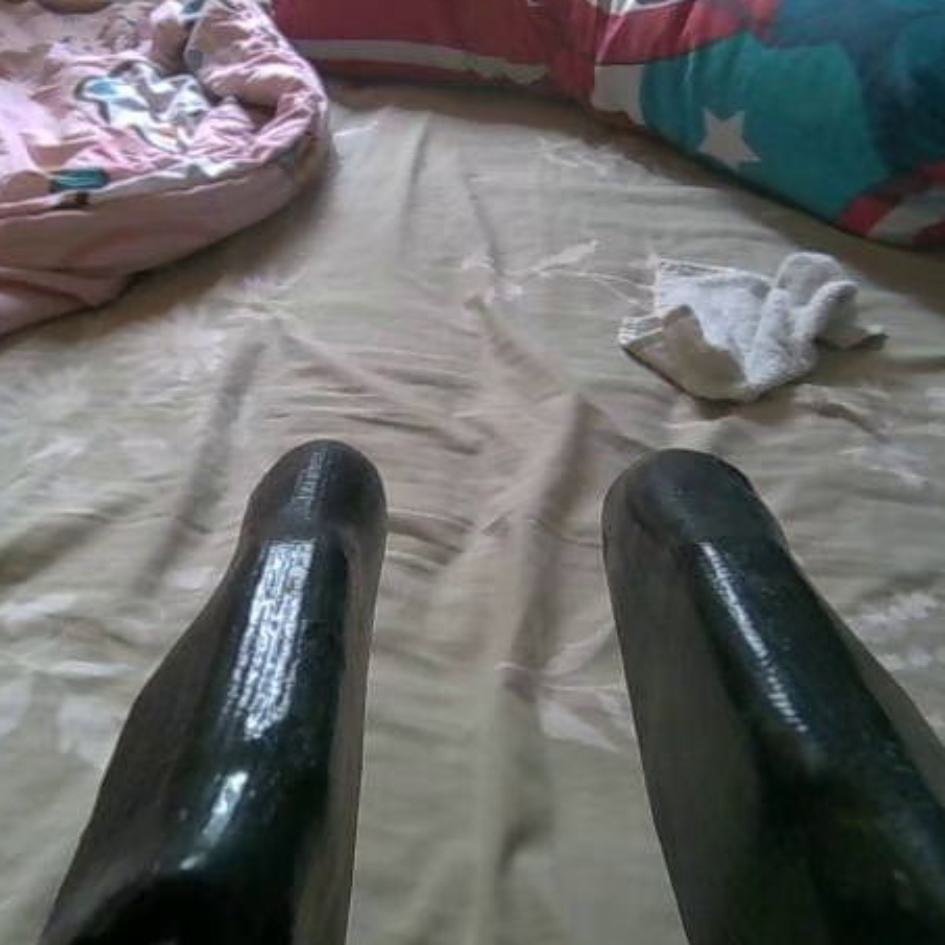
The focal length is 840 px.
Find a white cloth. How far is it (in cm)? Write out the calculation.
Pixel: (741, 326)
Edges: (620, 335), (861, 321)
Size in the image = √((861 − 620)² + (335 − 321)²) = 241 px
Real size ≈ 15.7 cm
Distance from the camera = focal length × real size / size in the image = 840 × 15.7 / 241 = 54.7 cm
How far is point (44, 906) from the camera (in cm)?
28.0
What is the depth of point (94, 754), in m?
0.322
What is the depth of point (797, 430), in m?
0.473
